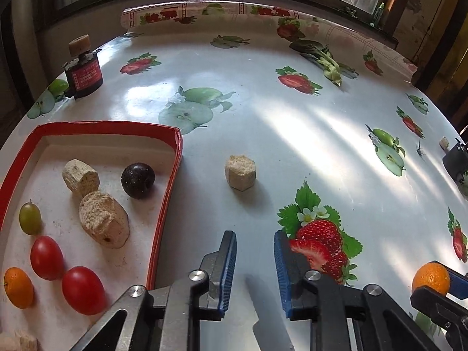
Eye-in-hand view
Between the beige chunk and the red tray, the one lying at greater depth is the beige chunk.
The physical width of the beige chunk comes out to 0.025 m.
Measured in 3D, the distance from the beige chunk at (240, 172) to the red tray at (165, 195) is 0.060 m.
